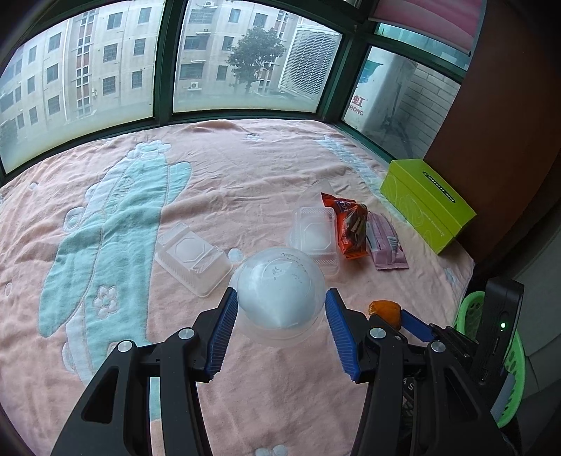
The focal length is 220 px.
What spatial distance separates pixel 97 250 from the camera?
207 mm

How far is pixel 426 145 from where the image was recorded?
3.039ft

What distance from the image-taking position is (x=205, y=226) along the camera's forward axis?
0.908 feet

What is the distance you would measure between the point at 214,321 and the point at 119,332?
6.39 inches

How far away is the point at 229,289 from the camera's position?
119 mm

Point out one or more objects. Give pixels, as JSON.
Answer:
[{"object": "clear plastic dome lid", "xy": [279, 295]}]

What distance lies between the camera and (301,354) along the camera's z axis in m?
0.194

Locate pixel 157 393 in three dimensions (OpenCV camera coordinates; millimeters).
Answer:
(-111, 139, 133)

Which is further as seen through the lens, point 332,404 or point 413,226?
point 413,226

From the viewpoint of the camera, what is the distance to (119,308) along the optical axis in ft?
0.572

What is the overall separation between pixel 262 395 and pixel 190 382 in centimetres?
14.3

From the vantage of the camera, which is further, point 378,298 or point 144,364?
point 378,298

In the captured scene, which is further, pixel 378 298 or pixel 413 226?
pixel 413 226

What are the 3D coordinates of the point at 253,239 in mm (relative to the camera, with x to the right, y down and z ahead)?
(-34, 1, 282)

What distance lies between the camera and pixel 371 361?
0.211 feet

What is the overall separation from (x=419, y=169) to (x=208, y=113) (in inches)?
23.13

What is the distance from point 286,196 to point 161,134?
14.11 inches

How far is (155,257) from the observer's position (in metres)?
0.227
